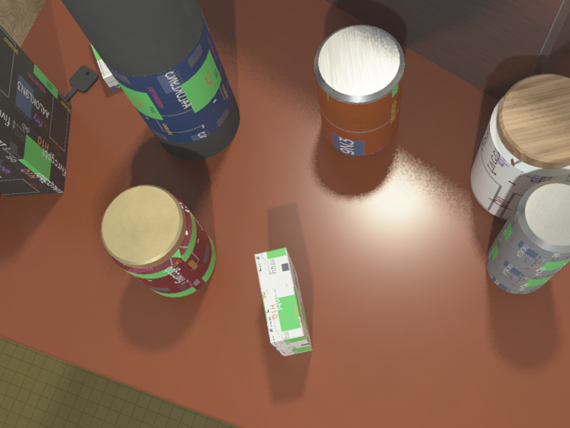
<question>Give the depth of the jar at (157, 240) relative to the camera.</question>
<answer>48.9 cm</answer>
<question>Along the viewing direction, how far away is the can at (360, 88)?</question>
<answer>51.1 cm</answer>
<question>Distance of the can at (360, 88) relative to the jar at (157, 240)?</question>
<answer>20.0 cm</answer>
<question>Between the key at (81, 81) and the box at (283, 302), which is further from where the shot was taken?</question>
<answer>The key</answer>
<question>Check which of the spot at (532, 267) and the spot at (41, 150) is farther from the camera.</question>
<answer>The spot at (41, 150)</answer>
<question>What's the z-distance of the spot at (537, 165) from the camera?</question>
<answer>46.5 cm</answer>
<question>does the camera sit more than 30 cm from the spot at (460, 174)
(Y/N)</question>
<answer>Y</answer>
